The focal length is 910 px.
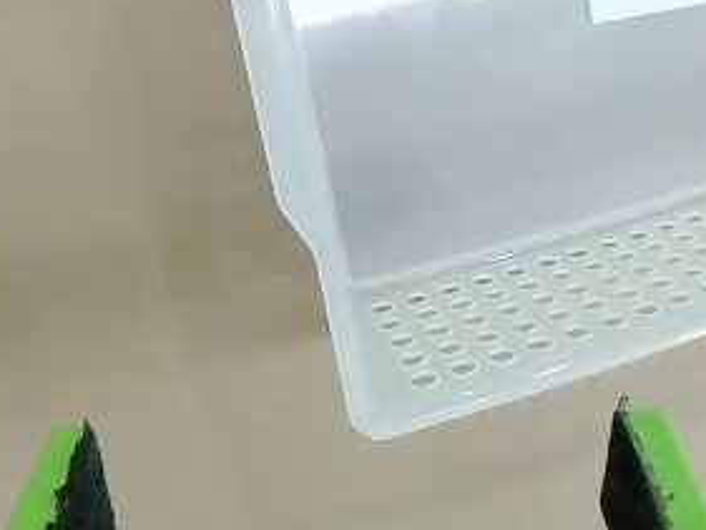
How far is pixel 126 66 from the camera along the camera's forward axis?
0.888 feet

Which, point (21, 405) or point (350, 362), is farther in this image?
point (21, 405)

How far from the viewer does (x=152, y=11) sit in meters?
0.267

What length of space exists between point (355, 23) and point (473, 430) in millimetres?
156

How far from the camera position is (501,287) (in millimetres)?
297

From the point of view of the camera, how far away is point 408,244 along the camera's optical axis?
30.8cm

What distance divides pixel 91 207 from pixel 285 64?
10.3 centimetres

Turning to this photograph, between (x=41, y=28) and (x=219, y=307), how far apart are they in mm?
108

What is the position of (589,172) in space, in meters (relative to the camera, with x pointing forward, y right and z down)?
(0.313, 0.083, -0.032)

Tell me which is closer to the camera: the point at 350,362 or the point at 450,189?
the point at 350,362

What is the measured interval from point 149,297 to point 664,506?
21.3 centimetres

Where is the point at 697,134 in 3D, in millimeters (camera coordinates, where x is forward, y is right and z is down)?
(317, 127, -46)

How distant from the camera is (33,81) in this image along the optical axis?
0.266 meters

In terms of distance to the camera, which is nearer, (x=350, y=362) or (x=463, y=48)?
(x=350, y=362)

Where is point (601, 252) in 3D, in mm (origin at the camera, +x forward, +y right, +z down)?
(305, 85, -3)

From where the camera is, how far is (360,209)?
0.985ft

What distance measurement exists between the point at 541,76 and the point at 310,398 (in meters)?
0.136

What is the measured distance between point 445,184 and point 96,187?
0.377 ft

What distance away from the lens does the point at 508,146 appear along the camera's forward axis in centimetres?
30.4

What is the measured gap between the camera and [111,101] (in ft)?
0.896

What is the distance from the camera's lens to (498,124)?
301mm
